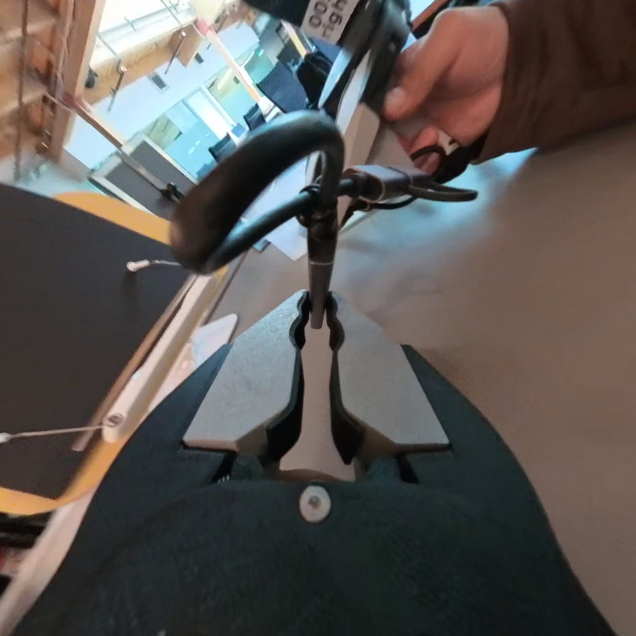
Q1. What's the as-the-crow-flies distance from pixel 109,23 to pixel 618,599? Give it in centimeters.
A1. 740.6 centimeters

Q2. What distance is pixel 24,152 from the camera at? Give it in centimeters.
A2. 493.0 centimeters

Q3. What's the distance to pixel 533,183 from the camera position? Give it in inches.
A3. 8.4 inches

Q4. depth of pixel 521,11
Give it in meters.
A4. 0.162 meters

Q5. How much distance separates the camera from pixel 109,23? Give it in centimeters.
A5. 437.1 centimeters

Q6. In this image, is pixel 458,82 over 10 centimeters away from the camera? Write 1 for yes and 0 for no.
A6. 1

